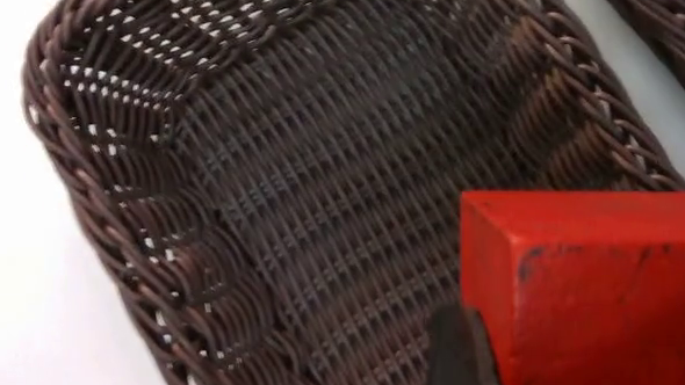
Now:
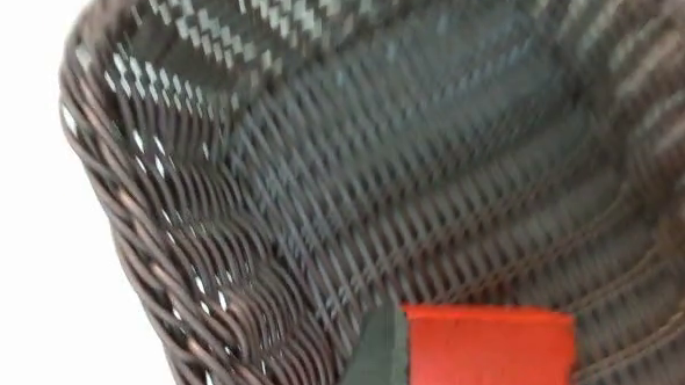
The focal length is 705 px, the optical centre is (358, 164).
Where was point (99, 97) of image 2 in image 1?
[58, 97]
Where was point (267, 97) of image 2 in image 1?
[204, 91]
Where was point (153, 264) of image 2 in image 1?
[107, 226]
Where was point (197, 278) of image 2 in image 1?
[147, 239]
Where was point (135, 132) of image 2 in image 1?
[90, 126]
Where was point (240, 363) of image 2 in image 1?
[186, 304]
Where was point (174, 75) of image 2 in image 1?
[122, 78]
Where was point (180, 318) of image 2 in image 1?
[131, 267]
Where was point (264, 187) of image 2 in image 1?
[205, 165]
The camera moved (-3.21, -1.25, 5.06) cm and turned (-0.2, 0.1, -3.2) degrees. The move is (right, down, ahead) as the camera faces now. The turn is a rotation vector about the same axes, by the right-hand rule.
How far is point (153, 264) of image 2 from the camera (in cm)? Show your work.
Match in image 1: (107, 226)
Lens distortion: small
With the camera's turn undone = (107, 226) rotated by (0.2, -0.1, 3.2) degrees = (103, 209)
Disparity in y = 209 - 264 = -55 px
Pixels from centre = 209 - 164 = 45 px
Depth = (focal length * move down - pixels from centre * move ahead) / disparity = (705 * (-1.25) - 45 * 5.06) / (-55) = (-881.25 - 227.7) / (-55) = -1108.95 / (-55) = 20.2 cm
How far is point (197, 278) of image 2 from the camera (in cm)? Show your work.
Match in image 1: (147, 239)
Lens distortion: small
With the camera's turn undone = (147, 239) rotated by (0.2, -0.1, 3.2) degrees = (142, 225)
Disparity in x = 142 - 197 = -55 px
Pixels from centre = 142 - 358 = -216 px
Depth = (focal length * move right - pixels from centre * move ahead) / disparity = (705 * (-3.21) - (-216) * 5.06) / (-55) = (-2263.05 - (-1092.96)) / (-55) = -1170.09 / (-55) = 21.3 cm
